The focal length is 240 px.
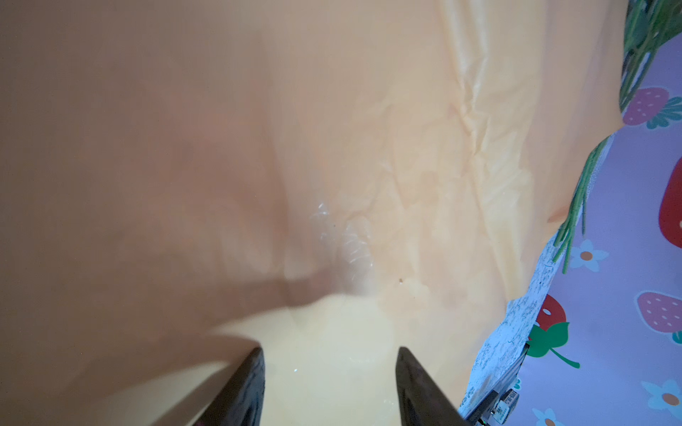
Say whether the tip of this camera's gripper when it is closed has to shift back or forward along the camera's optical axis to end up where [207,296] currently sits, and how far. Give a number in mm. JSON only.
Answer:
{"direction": "back", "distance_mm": 17}

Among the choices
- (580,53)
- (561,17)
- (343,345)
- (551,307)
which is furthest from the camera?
(551,307)

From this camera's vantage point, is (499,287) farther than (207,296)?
Yes

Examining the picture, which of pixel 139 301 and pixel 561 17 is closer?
pixel 139 301

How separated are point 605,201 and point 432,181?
23.99 inches

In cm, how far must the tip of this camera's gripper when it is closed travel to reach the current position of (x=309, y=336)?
1.8

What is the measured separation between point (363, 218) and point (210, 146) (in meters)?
0.064

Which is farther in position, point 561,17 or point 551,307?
point 551,307

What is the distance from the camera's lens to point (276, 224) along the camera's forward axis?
3.27 inches

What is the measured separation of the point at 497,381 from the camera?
18.30 inches

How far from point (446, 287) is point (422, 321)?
0.030 metres

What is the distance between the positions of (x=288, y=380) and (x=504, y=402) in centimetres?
61.8

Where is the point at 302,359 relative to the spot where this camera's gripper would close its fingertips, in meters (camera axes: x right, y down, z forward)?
(-0.013, 0.009, 0.018)

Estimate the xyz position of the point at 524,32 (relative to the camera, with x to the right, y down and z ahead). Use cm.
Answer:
(10.5, -9.7, 13.0)

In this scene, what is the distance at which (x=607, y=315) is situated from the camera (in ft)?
1.575

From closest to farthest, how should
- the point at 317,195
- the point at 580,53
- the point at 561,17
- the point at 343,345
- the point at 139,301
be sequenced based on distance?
the point at 139,301 < the point at 317,195 < the point at 343,345 < the point at 561,17 < the point at 580,53

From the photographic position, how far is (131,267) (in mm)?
62

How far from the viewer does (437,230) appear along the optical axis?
0.142 m

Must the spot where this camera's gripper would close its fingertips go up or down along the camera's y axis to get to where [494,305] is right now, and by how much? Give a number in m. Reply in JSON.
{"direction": "down", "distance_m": 0.041}

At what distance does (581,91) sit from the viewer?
22.0 cm

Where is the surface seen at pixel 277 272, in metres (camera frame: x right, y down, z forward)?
(-0.020, 0.018, 0.089)

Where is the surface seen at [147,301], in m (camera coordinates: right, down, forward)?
(-0.052, 0.021, 0.067)

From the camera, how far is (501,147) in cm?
15.5

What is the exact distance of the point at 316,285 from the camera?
0.103 metres

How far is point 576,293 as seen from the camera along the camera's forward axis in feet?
1.683

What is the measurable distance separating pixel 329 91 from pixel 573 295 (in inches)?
28.02

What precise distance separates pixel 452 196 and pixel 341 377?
116 mm
